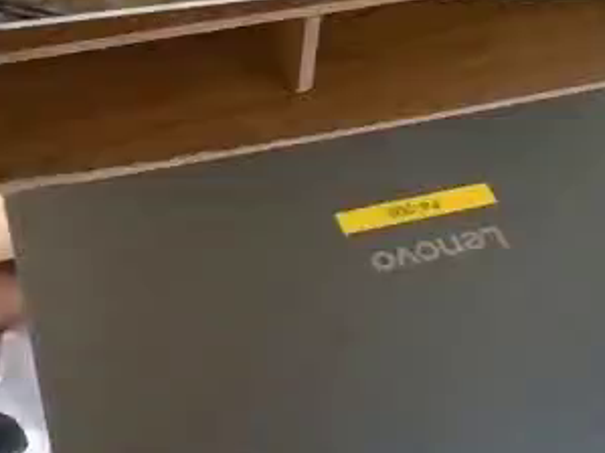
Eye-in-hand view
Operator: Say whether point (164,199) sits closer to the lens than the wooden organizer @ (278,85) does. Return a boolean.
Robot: false
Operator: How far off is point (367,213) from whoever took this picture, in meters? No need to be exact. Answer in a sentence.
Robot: The range from the camera to point (367,213) is 0.41 m.
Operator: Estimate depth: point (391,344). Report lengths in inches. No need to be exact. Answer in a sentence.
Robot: Along the camera's viewing axis, point (391,344) is 15 in out.
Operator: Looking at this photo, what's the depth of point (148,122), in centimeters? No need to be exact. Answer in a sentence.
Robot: The range from the camera to point (148,122) is 20 cm.
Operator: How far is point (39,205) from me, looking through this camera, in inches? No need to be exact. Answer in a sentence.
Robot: The distance from the camera to point (39,205) is 16 in.
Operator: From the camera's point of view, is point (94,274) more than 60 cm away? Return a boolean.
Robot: false
